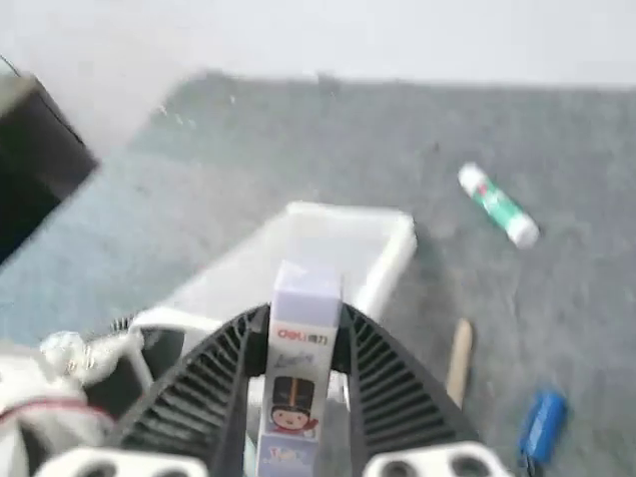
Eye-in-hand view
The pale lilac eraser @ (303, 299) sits 11.2 centimetres from the camera.
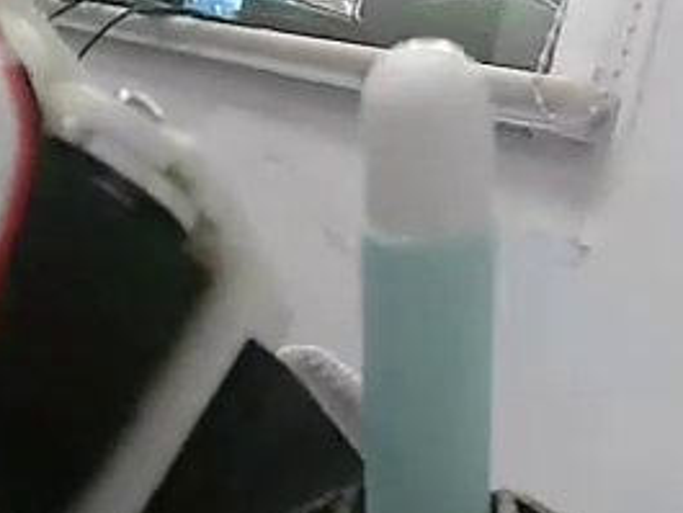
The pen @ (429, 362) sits 11.2 centimetres from the camera.
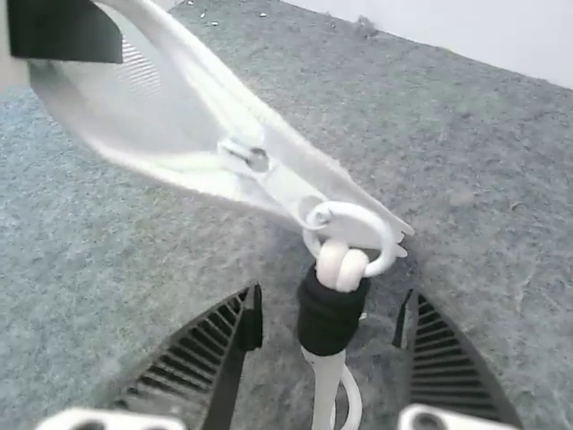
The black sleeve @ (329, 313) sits 12.4 centimetres from the camera.
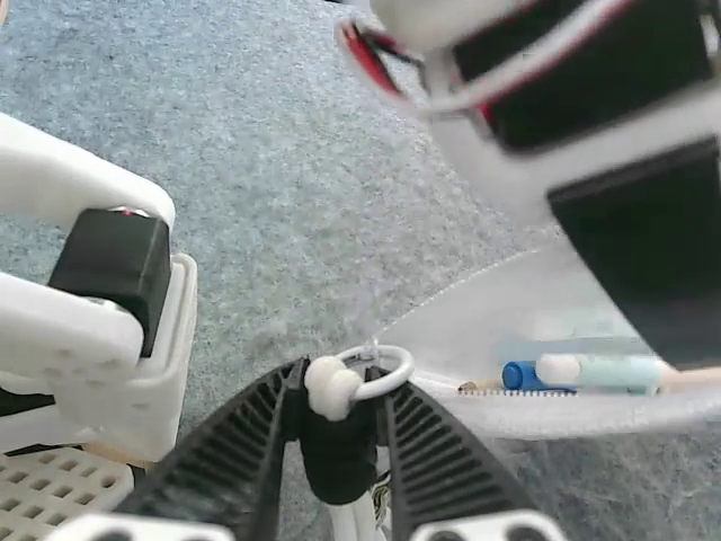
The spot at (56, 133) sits 35.2 centimetres from the camera.
